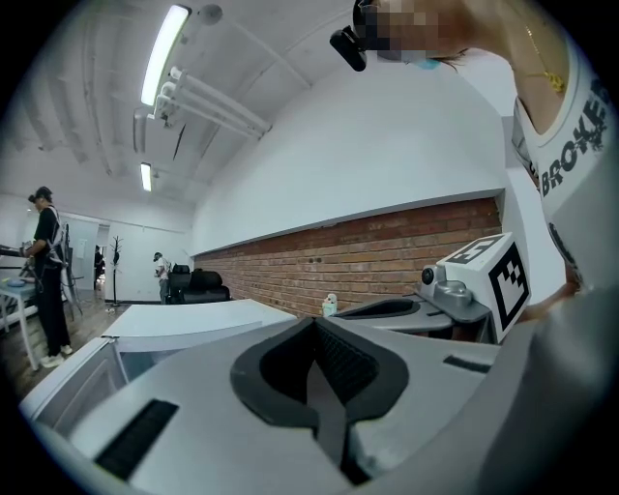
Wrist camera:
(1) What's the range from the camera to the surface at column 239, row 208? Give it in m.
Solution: Roughly 1.65 m.
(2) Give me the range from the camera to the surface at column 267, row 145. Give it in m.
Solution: Roughly 1.46 m.
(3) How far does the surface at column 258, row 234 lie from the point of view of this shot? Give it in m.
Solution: Roughly 1.30 m.
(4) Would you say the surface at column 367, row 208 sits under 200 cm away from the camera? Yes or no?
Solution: Yes.
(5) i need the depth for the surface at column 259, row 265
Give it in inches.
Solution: Roughly 57 in.
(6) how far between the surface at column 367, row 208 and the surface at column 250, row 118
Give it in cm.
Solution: Roughly 173 cm.
